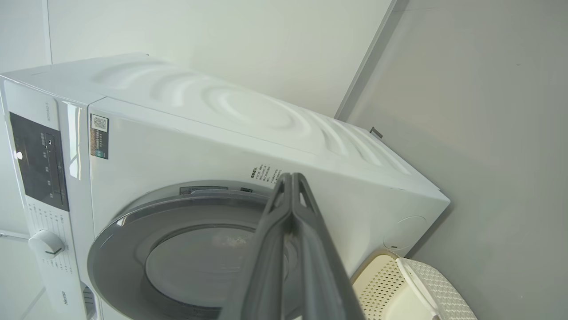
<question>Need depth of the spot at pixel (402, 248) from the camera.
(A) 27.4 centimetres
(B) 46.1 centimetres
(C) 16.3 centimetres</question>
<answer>(B) 46.1 centimetres</answer>
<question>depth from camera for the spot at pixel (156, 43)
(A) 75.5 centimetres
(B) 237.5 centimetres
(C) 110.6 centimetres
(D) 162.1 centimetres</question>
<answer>(A) 75.5 centimetres</answer>
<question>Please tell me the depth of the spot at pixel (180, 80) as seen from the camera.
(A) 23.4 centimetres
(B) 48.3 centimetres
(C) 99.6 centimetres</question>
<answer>(B) 48.3 centimetres</answer>
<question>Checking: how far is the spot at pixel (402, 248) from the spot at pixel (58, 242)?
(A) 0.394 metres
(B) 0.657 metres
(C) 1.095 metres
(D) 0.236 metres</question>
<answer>(B) 0.657 metres</answer>
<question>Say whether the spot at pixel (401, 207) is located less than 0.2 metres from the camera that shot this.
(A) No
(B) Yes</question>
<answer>(A) No</answer>
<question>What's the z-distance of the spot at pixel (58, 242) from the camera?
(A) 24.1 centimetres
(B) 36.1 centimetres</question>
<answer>(B) 36.1 centimetres</answer>
